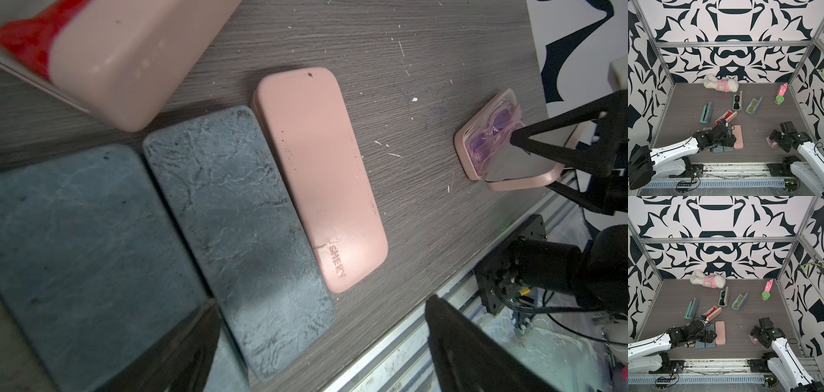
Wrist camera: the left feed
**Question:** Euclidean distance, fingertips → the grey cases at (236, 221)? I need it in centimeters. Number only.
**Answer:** 7.0

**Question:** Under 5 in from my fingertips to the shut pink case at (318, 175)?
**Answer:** yes

